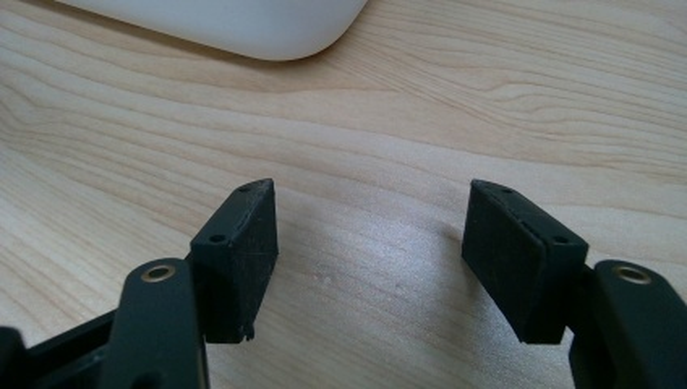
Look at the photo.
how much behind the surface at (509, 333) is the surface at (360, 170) 2.5 cm
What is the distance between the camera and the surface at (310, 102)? 13.5 cm
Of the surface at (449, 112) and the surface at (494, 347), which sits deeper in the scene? the surface at (449, 112)
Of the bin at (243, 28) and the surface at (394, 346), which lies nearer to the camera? the surface at (394, 346)
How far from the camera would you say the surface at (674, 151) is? 12.5 cm
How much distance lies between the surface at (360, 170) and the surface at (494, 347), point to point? 6.6 cm
